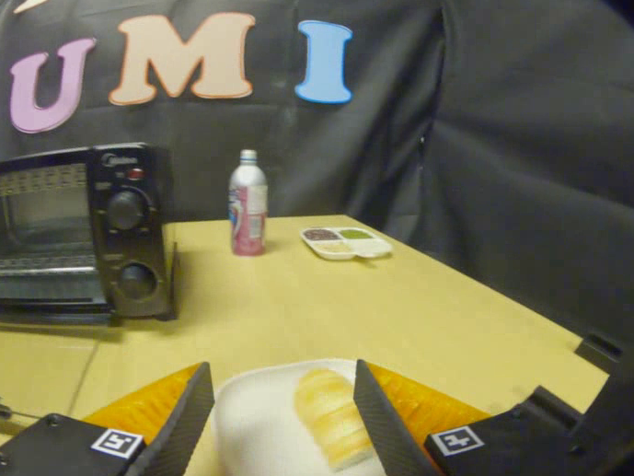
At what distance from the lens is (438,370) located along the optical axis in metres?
0.25

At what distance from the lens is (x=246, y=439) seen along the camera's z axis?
0.514 feet

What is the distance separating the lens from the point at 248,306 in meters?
0.35

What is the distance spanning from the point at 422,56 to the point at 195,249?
0.93m

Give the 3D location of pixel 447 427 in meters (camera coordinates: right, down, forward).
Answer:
(0.047, 0.072, 0.075)

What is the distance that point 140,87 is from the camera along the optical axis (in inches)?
21.43

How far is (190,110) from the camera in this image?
617mm

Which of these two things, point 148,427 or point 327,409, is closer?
point 148,427

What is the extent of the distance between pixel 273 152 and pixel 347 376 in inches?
25.75

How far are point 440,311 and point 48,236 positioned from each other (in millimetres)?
597

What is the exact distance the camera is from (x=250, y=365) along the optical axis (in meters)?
0.24

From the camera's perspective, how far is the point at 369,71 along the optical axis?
73.1 cm

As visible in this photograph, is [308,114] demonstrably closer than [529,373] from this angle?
No

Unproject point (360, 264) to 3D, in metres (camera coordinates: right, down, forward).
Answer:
(0.072, 0.050, 0.497)

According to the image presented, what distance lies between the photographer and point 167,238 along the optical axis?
27.8cm

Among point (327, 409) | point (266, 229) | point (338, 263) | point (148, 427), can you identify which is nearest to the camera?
point (148, 427)

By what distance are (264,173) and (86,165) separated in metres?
0.57

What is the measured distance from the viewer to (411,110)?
0.82 meters

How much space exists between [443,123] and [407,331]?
2.677ft

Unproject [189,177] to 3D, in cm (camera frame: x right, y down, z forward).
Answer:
(-31.4, -17.7, 68.8)

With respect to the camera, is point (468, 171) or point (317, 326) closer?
point (317, 326)

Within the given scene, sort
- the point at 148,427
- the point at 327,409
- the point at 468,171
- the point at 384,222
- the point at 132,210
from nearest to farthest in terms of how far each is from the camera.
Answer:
1. the point at 148,427
2. the point at 327,409
3. the point at 132,210
4. the point at 468,171
5. the point at 384,222

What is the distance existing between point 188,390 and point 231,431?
10.2 cm
